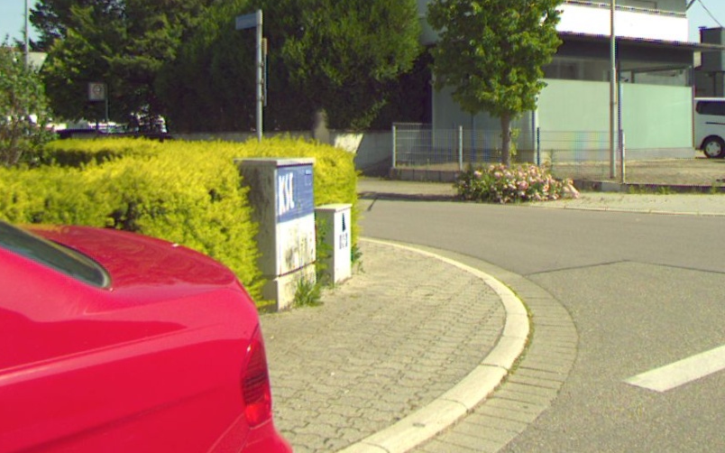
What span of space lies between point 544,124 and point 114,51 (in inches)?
645

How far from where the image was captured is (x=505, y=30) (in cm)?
1832

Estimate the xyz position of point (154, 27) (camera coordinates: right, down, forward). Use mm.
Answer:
(-8024, -7325, 33479)

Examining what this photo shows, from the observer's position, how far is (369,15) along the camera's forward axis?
2669cm

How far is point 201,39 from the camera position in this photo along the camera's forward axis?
30.2 metres

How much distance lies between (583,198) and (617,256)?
8144mm

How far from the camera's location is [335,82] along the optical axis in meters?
26.5

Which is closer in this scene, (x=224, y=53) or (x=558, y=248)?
(x=558, y=248)

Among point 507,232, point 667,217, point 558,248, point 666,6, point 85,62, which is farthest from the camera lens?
point 85,62

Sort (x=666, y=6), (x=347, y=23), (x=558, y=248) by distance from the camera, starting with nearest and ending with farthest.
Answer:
(x=558, y=248), (x=347, y=23), (x=666, y=6)

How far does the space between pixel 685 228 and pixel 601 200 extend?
16.2 feet

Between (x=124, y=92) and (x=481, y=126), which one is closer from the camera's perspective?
(x=481, y=126)

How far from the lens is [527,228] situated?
1230cm

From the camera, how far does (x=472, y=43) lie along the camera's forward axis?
59.4 ft

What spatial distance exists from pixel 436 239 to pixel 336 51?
1602cm

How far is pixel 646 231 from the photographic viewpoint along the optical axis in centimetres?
1206

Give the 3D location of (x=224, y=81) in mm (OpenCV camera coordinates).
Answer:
(-4749, -4726, 29989)

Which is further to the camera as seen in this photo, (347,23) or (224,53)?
(224,53)

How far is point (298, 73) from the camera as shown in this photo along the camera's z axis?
26.7 metres

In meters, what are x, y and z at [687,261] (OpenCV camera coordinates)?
(3.40, 0.32, 9.71)

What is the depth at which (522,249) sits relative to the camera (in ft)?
33.8

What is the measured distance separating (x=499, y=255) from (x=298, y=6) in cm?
1878

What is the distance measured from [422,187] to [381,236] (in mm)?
9773
